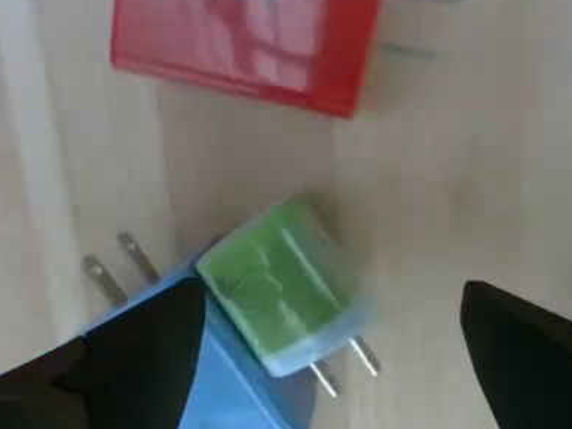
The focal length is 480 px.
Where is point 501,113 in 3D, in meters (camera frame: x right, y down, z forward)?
(0.055, -0.026, 0.122)

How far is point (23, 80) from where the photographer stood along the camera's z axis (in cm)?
14.1

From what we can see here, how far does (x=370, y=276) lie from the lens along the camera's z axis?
0.14 metres

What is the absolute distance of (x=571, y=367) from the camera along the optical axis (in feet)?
0.23

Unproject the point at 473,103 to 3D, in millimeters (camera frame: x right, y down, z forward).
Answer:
(48, -28, 123)

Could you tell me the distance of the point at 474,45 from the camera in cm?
11.9

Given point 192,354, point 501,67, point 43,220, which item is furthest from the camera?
point 43,220

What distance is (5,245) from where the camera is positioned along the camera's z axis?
0.15m

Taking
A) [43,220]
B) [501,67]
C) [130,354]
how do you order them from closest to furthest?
[130,354]
[501,67]
[43,220]

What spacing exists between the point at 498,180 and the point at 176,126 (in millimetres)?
89

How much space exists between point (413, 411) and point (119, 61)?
0.13m

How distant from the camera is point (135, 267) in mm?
149

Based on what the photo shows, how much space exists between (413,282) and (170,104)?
85 mm

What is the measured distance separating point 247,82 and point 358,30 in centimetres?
2.6

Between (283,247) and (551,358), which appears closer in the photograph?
(551,358)

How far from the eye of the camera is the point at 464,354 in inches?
5.45

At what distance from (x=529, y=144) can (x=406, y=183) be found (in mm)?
32

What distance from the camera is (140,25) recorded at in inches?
4.11

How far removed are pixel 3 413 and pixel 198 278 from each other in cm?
6.8

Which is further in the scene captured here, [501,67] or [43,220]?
[43,220]

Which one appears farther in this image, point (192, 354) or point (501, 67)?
point (501, 67)

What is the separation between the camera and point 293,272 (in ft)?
0.36

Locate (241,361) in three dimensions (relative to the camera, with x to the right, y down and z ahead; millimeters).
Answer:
(-10, 33, 109)
